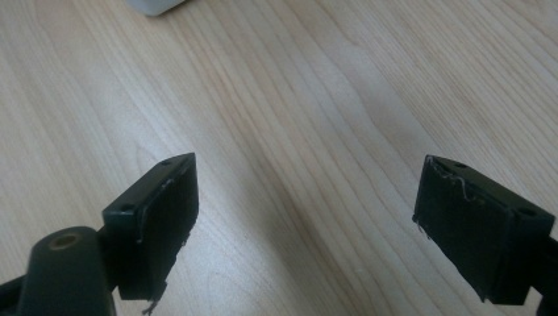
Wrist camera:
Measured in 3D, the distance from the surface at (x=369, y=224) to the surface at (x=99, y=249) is 11.5 cm.
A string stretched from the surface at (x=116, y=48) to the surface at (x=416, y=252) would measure 19.1 cm.
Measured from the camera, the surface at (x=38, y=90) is 15.6 cm away.
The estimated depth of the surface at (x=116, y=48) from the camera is 15.8 cm.
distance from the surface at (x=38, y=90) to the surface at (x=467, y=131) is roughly 23.0 cm
